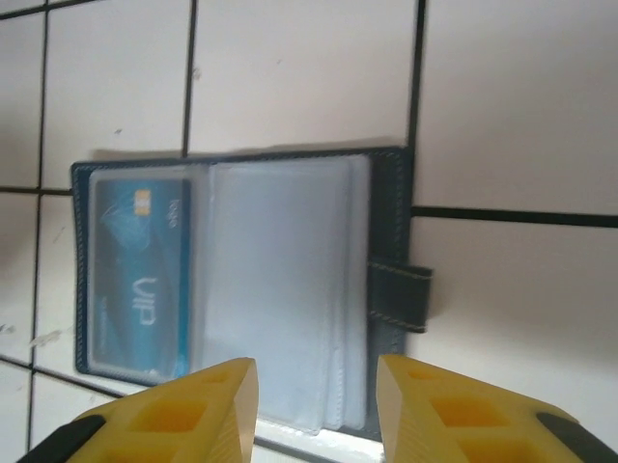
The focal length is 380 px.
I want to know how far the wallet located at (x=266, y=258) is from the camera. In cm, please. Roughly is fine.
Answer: Approx. 15 centimeters.
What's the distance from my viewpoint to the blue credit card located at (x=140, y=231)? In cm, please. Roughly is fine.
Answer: Approx. 17 centimeters.
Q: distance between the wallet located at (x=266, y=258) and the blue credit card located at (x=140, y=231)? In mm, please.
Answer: Approx. 61 millimeters.
